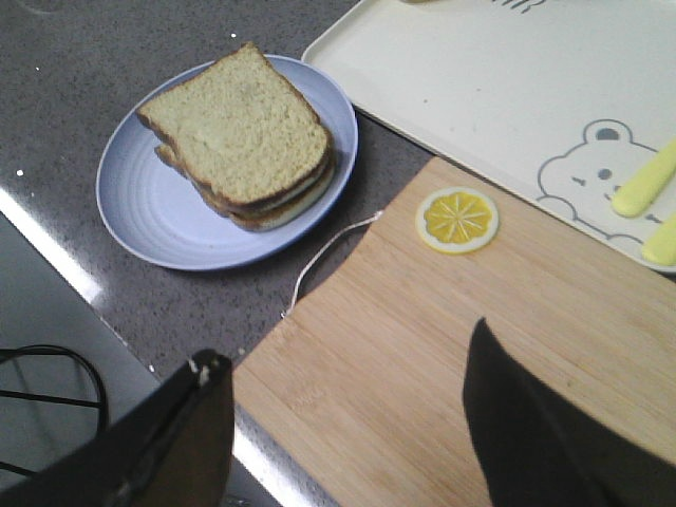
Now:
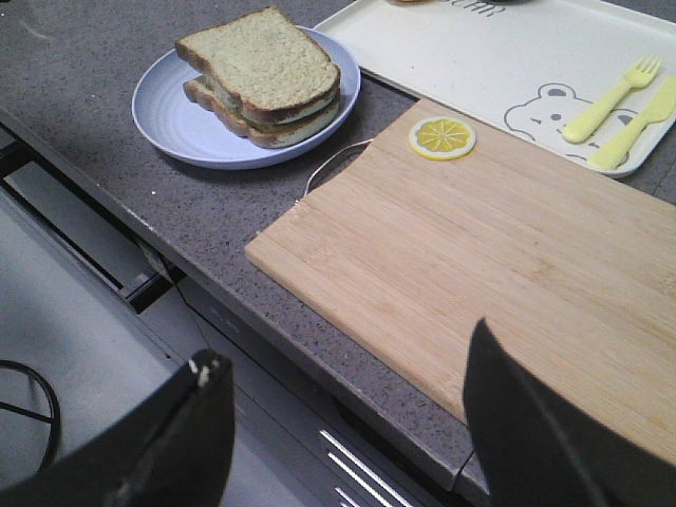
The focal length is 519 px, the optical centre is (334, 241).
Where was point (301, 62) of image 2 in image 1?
[283, 128]
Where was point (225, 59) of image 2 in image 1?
[193, 133]
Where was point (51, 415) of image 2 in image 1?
[99, 402]
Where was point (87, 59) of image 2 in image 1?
[56, 104]
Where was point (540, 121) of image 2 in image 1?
[583, 182]
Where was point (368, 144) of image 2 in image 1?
[367, 227]
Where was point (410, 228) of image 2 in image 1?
[415, 359]
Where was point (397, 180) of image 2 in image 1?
[401, 283]
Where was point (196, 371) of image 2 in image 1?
on the gripper
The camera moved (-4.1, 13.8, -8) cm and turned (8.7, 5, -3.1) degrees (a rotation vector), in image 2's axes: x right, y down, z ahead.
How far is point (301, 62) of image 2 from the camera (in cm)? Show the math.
Match in image 1: (283, 128)
Lens distortion: small
Corrected for the turn = (283, 128) rotated by (-8.7, -5, 3.1) degrees = (242, 204)
Parallax in y = 204 - 62 = 142 px
Pixels from centre = 204 - 241 = -37 px
Depth = (focal length * move down - pixels from centre * move ahead) / parallax = (519 * 13.8 - (-37) * (-8)) / 142 = (7162.2 - 296) / 142 = 6866.2 / 142 = 48.4 cm
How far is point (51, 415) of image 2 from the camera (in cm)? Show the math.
Match in image 1: (99, 402)
Lens distortion: small
Corrected for the turn = (99, 402) rotated by (-8.7, -5, 3.1) degrees = (13, 488)
Parallax in y = 488 - 415 = 73 px
Pixels from centre = 488 - 241 = 247 px
Depth = (focal length * move down - pixels from centre * move ahead) / parallax = (519 * 13.8 - 247 * (-8)) / 73 = (7162.2 - (-1976)) / 73 = 9138.2 / 73 = 125.2 cm
